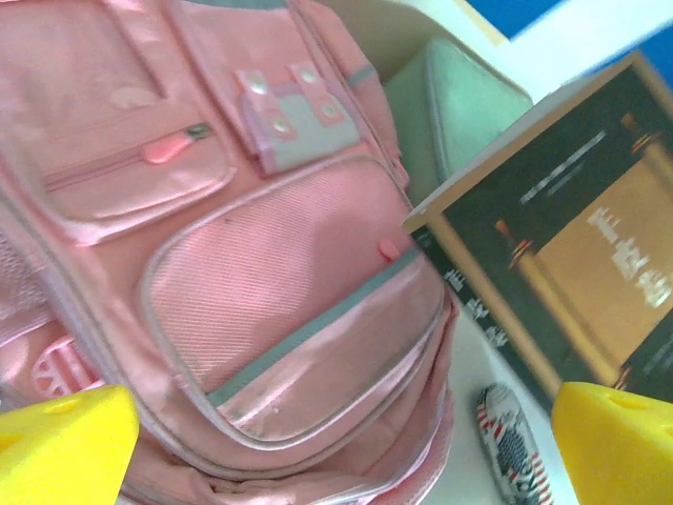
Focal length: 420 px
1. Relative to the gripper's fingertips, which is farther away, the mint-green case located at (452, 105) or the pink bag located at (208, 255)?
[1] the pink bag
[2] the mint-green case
[2] the mint-green case
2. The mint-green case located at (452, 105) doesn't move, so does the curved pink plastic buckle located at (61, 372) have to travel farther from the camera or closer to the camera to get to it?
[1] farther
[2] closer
[1] farther
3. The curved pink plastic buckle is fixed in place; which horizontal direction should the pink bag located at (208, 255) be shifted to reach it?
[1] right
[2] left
[2] left
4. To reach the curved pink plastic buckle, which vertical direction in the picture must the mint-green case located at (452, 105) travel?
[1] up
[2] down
[2] down
